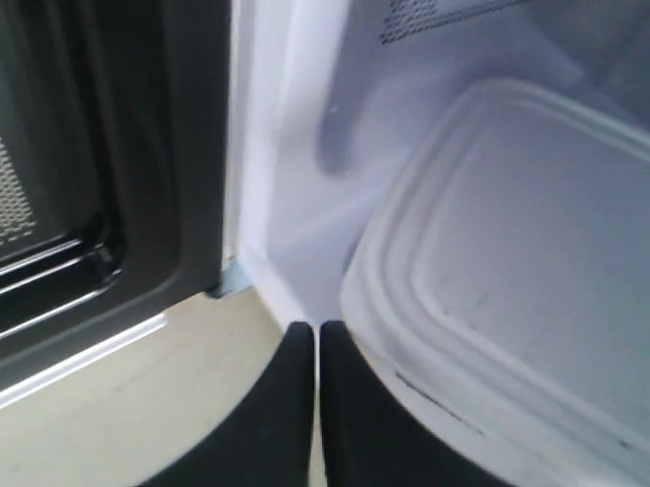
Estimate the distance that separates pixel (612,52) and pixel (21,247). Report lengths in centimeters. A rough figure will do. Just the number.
32
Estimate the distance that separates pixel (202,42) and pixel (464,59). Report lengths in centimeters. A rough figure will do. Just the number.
16
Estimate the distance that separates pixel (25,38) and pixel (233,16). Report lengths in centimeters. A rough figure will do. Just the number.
5
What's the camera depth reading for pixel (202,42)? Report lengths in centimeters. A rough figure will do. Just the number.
14
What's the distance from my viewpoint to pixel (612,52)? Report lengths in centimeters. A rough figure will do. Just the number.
30
